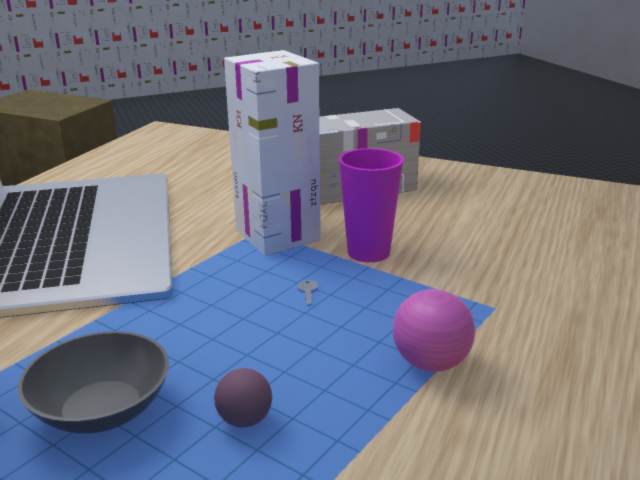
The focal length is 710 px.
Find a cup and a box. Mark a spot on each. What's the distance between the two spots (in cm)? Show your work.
Cup: pixel (370, 201), depth ≈ 71.5 cm
Box: pixel (274, 148), depth ≈ 72.3 cm
Difference across the image ≈ 11.2 cm
Depth difference = 72.3 - 71.5 = 0.8 cm
Total distance = √(difference across the image² + depth difference²) = √(11.2² + 0.8²) = 11.2 cm
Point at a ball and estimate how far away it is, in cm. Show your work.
Location: (433, 330)
Edges: (393, 330), (475, 330)
Span in pixels = 475 - 393 = 82 px
Real span ≈ 6.4 cm
Distance from the camera = focal length × real span / span in pixels = 710 × 6.4 / 82 = 55.4 cm
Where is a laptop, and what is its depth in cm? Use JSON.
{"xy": [84, 244], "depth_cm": 77.0}
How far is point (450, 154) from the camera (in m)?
2.879
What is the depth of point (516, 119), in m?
3.303
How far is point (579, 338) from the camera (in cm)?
62.4
